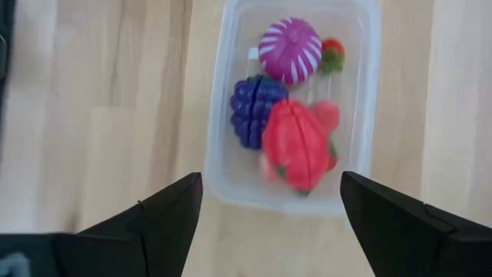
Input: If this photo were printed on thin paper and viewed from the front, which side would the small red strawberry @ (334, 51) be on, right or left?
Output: right
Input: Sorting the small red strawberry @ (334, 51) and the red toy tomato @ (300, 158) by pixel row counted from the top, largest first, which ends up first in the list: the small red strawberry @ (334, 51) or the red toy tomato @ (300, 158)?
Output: the red toy tomato
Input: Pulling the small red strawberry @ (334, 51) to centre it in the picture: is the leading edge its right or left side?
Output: left
